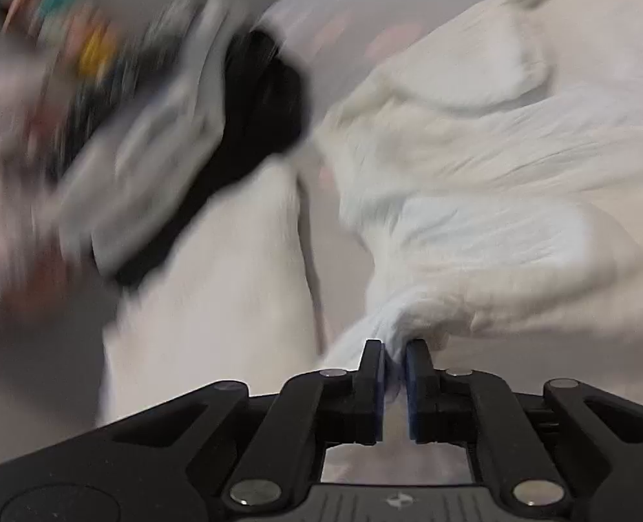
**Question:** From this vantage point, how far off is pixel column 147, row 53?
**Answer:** ~388 mm

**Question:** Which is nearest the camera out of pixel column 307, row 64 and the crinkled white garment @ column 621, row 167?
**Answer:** the crinkled white garment @ column 621, row 167

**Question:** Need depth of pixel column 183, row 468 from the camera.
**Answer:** ~67 mm

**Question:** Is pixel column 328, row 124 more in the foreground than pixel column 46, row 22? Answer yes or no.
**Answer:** yes

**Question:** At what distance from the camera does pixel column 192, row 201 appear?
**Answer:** ~509 mm

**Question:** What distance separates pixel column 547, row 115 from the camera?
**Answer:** ~275 mm

